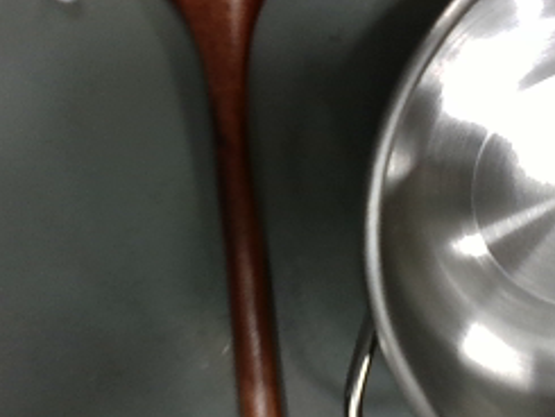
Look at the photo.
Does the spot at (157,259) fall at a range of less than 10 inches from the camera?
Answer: Yes
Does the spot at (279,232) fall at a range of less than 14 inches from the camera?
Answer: Yes
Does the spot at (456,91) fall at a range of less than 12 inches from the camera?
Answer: Yes
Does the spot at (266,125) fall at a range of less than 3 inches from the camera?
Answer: No
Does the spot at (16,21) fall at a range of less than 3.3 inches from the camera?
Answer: No
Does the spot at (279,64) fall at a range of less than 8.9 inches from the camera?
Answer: Yes
